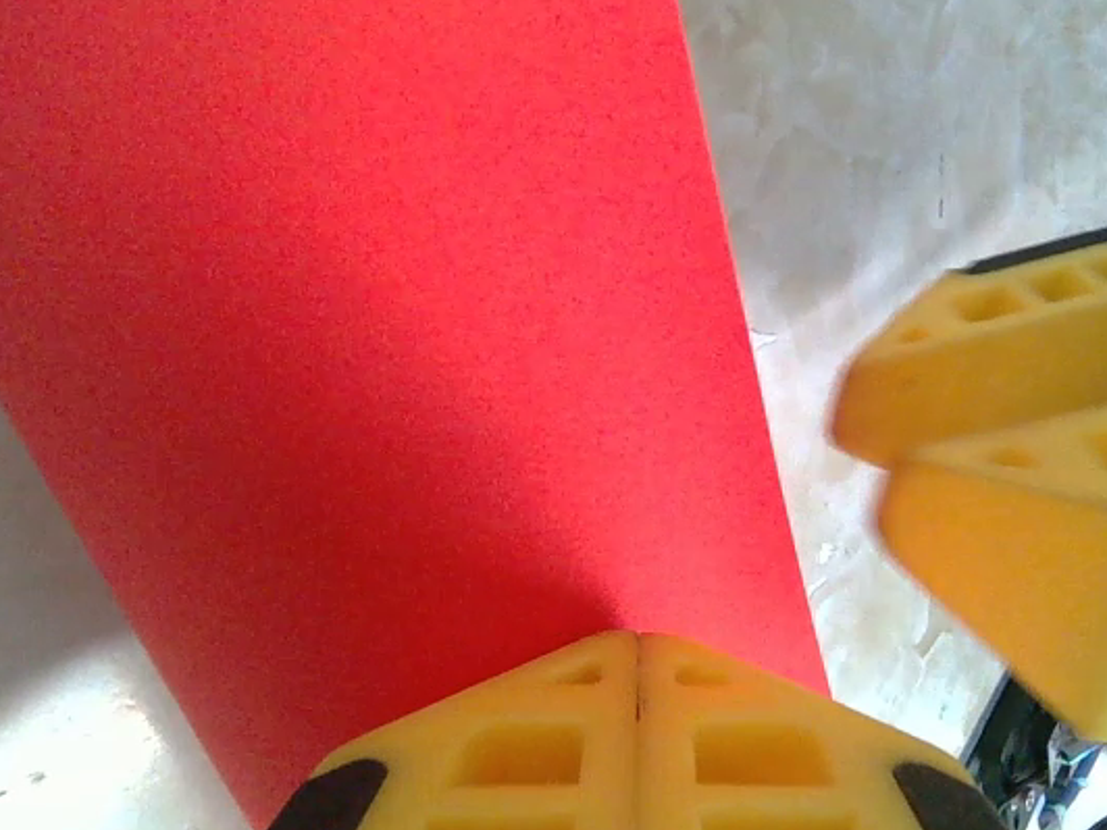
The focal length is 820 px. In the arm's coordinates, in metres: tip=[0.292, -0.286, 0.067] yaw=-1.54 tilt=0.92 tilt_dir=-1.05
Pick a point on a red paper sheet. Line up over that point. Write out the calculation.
Red paper sheet: pixel (315, 406)
Going straight down, the gripper lands at: (387, 580)
Offset right in the picture ≈ -0.021 m
Offset up in the picture ≈ 0.030 m
Picture right, in the arm's axes = (cos(yaw), sin(yaw)) = (cos(-1.54), sin(-1.54)) = (0.031, -1.000)
Picture up, in the arm's axes = (-sin(yaw), cos(yaw)) = (1.000, 0.031)
Move = offset right × picture right + offset up × picture up = -0.021 × (0.031, -1.000) + 0.030 × (1.000, 0.031) = (0.029, 0.022) m
New position = tip + move = (0.292, -0.286) + (0.029, 0.022) = (0.321, -0.264) m
Distance to move = √(0.029² + 0.022²) = 0.036 m
Lined up before the move (within 0.02 m)? 0.036 ≥ 0.02, so no
